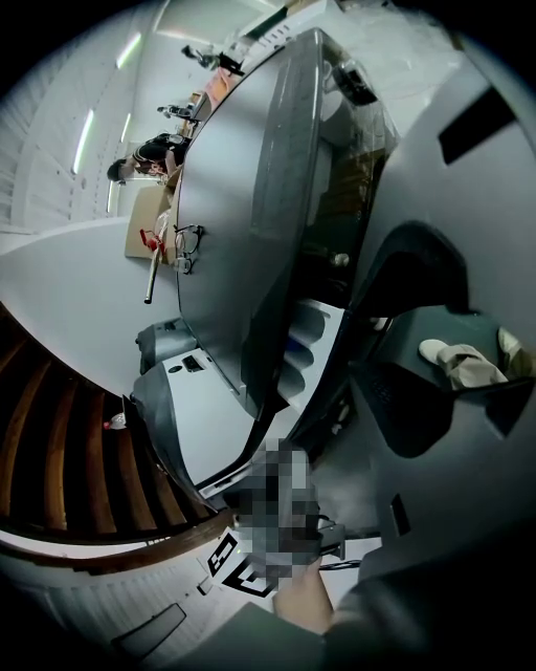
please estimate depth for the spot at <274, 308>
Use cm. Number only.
14.6
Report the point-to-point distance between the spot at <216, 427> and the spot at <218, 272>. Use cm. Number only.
40.0
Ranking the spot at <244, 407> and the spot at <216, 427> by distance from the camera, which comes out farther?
spot at <216, 427>
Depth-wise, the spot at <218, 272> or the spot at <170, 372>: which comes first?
spot at <218, 272>
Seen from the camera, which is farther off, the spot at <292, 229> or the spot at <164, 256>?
spot at <164, 256>
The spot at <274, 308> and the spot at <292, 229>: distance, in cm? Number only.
7.0
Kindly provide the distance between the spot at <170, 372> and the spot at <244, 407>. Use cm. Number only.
40.4
